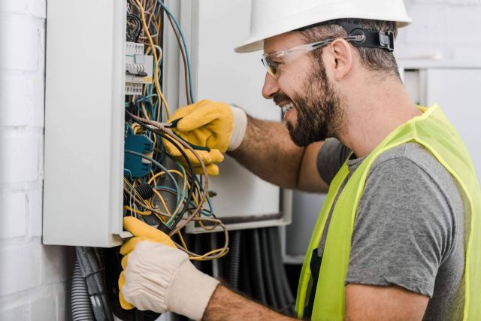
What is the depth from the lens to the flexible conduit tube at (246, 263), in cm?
194.2
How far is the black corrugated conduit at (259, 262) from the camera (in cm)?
192.5
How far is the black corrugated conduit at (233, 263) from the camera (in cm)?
187.4
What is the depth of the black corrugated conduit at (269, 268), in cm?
196.6
